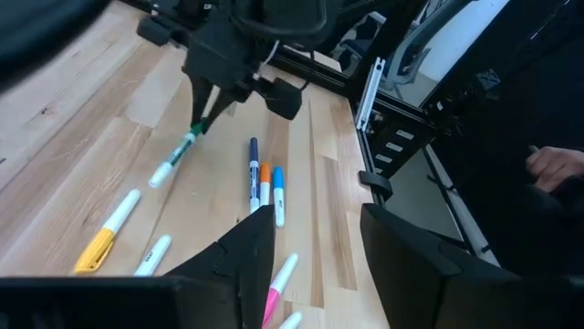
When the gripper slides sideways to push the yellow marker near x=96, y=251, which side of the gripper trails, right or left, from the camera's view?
right

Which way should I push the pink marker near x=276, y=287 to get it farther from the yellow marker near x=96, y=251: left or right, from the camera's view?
right

